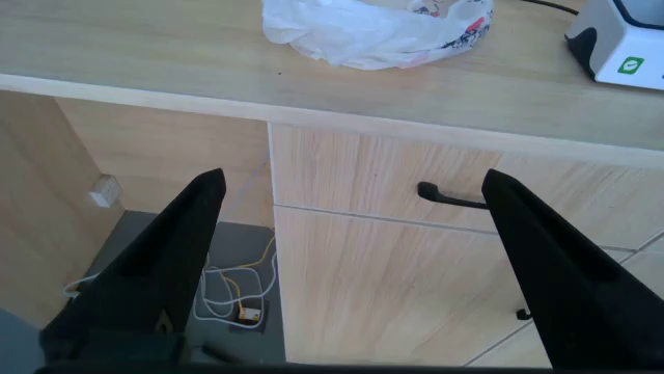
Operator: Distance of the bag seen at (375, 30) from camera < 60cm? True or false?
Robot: true
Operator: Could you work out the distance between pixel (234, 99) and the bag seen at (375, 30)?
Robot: approx. 14.0cm
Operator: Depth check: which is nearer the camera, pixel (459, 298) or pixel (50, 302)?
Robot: pixel (459, 298)
